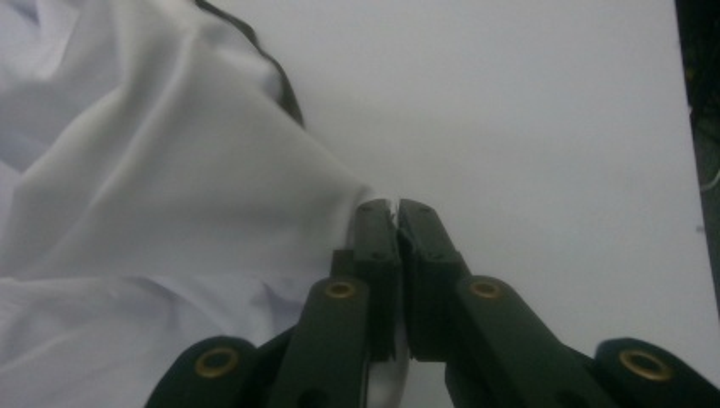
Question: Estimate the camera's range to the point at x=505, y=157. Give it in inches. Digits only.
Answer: 7.2

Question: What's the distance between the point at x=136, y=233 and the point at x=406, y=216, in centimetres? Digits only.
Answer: 11.3

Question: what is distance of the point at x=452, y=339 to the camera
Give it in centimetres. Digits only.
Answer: 7.5

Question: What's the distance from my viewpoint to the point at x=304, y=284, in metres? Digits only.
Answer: 0.151

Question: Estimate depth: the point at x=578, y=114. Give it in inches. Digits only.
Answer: 7.7

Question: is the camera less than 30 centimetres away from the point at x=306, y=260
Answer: Yes.

